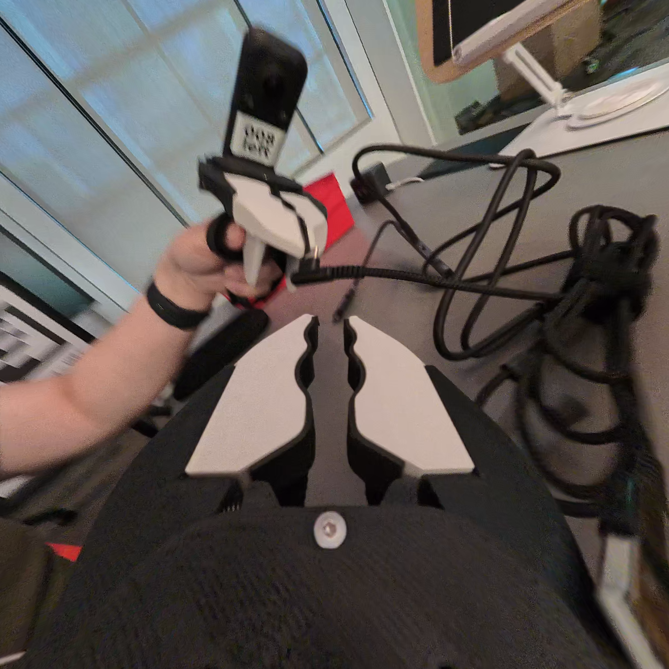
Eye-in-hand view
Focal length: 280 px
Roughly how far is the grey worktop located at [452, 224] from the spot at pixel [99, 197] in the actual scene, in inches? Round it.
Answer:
About 116 in, straight-line.
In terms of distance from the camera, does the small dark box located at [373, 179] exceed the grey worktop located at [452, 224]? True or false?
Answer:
true
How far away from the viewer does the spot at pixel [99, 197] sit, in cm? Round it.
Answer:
The spot at pixel [99, 197] sits about 225 cm away.
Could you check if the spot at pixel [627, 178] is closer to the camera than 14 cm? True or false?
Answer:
false
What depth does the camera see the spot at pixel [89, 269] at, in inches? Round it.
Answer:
Maybe 90 in.
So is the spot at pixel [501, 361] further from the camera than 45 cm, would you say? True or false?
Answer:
false
